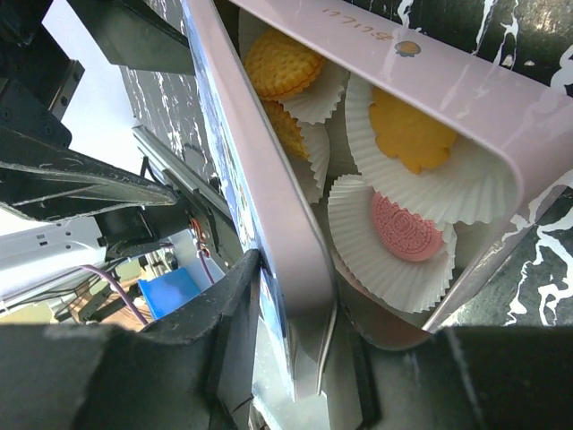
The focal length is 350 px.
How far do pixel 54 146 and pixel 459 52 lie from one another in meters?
0.178

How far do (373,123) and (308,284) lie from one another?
9.4cm

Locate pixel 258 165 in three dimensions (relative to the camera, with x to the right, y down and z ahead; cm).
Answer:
(-1.0, -1.7, 11.5)

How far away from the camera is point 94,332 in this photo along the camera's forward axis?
3.3 centimetres

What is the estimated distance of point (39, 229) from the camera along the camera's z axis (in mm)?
442

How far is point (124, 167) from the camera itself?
810 mm

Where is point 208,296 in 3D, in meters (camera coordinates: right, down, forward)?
(-0.022, 0.021, 0.095)

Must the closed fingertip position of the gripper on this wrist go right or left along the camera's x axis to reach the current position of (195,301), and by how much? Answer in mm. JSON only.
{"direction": "left", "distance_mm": 23}

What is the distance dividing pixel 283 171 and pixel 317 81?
84 millimetres

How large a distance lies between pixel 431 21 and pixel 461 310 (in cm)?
14.3

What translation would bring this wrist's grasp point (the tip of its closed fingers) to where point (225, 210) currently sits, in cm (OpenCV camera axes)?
(-8.4, -3.0, 31.5)

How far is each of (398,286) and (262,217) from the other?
9.7 centimetres

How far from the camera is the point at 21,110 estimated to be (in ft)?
0.600

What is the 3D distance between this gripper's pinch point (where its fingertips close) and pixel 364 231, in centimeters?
6.5

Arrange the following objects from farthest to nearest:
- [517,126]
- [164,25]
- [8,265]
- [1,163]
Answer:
[8,265] → [164,25] → [1,163] → [517,126]

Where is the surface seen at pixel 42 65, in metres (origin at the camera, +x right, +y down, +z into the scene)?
(-0.148, -0.091, 0.207)

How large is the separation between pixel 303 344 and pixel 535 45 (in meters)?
0.125

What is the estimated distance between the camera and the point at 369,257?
0.190 meters

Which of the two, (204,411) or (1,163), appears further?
(1,163)

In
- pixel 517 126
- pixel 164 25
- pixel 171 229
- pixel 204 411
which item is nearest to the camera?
pixel 204 411

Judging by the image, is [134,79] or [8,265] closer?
[8,265]

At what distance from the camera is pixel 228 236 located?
0.477m

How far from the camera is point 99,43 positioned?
0.222 m

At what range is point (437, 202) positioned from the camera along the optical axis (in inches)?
5.66

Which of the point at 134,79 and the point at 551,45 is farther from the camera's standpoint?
the point at 134,79

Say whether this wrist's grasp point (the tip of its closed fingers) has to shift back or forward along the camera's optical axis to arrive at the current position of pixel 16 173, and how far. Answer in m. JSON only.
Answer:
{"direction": "forward", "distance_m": 0.026}

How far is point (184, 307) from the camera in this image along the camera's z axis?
0.288ft
